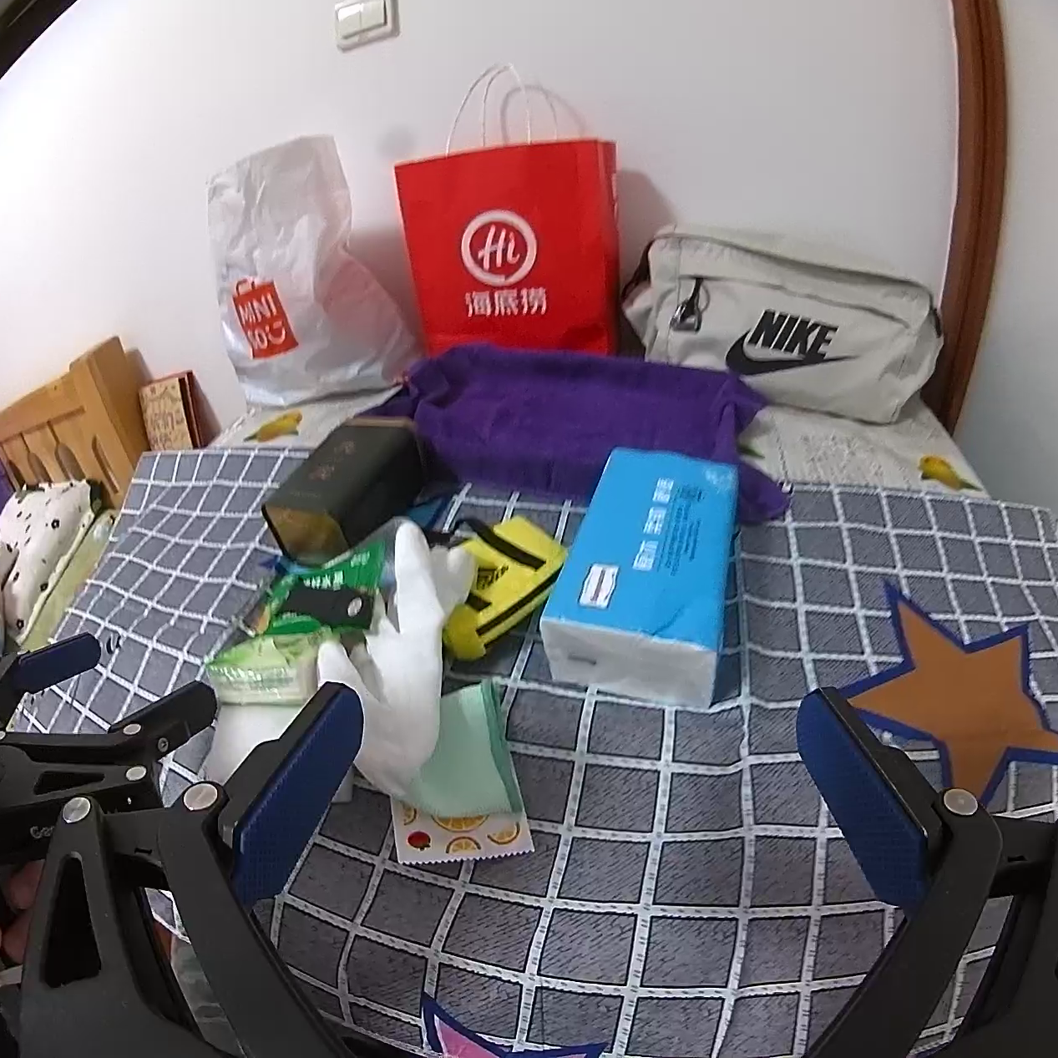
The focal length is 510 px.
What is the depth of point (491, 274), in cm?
51.1
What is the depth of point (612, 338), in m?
0.57
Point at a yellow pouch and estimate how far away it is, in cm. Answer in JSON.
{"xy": [507, 583], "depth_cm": 31.1}
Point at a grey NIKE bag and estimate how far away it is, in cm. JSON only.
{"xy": [787, 332], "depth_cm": 46.7}
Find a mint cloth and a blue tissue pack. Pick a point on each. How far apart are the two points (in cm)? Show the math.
Mint cloth: at (469, 754), depth ≈ 23.3 cm
Blue tissue pack: at (645, 574), depth ≈ 25.9 cm
Offset in the image plane ≈ 12.3 cm
Depth offset = 25.9 - 23.3 = 2.6 cm
Total distance = sqrt(offset in the image plane^2 + depth offset^2) = sqrt(12.3^2 + 2.6^2) = 12.6 cm
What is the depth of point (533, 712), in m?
0.26
